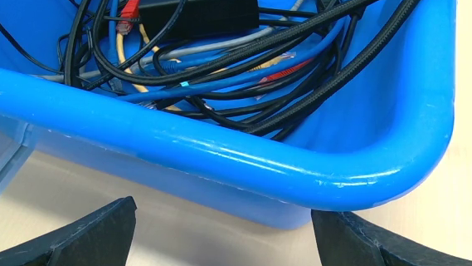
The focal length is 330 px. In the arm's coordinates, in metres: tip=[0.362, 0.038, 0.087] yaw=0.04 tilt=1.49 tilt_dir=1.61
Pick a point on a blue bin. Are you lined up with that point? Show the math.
Blue bin: at (372, 142)
Going straight down, the gripper lands at: (223, 203)
Offset right in the picture: about 0.054 m
Offset up in the picture: about -0.004 m
Picture right, in the arm's axes = (cos(yaw), sin(yaw)) = (cos(0.04), sin(0.04)) = (0.999, 0.040)
Picture up, in the arm's axes = (-sin(yaw), cos(yaw)) = (-0.040, 0.999)
Move = offset right * picture right + offset up * picture up = 0.054 * (0.999, 0.040) + (-0.004) * (-0.040, 0.999) = (0.054, -0.002) m
Goal = tip + move = (0.362, 0.038) + (0.054, -0.002) = (0.416, 0.036) m
Length of the move = sqrt(0.054^2 + (-0.002)^2) = 0.054 m
Lined up (within 0.02 m)? 0.054 >= 0.02, so no
